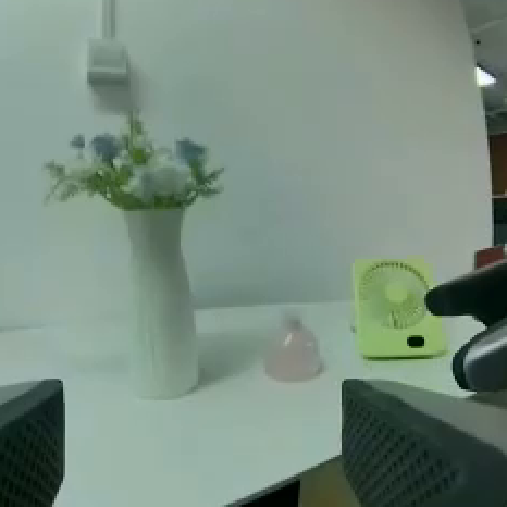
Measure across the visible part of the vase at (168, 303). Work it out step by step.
Physical span ≈ 7.1 cm
Edge pixels: (134, 306), (192, 302)
Span in the image = sqrt((192 - 134)^2 + (306 - 302)^2) = 58 px
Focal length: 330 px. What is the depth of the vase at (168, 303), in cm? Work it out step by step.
Distance = focal length * physical span / span in the image = 330 * 7.1 / 58 = 40.4 cm
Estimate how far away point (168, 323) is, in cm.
37.4
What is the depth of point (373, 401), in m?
0.07
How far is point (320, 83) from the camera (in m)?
0.96
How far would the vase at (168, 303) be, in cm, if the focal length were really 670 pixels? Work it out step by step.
Distance = focal length * physical span / span in the image = 670 * 7.1 / 58 = 82.0 cm
